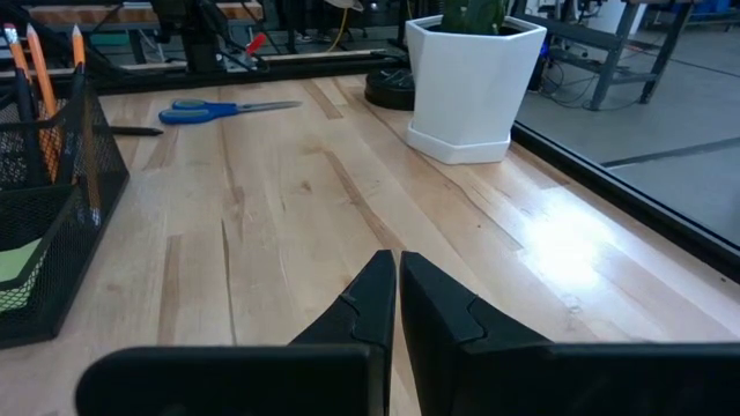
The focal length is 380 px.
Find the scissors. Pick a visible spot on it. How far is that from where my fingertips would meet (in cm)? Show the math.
Where the fingertips would meet: pixel (404, 269), depth ≈ 10.9 cm
Scissors: pixel (193, 111), depth ≈ 51.3 cm
Forward = object depth − fingertip depth = 51.3 − 10.9 = 40.4 cm
Right of the fingertips ≈ -25.0 cm
Down from the fingertips ≈ -14.8 cm
Total distance = √(forward² + right² + down²) = √(40.4² + (-25.0)² + (-14.8)²) = 49.8 cm
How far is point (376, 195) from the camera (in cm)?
36.7
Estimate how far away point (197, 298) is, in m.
0.256
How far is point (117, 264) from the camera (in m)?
0.283
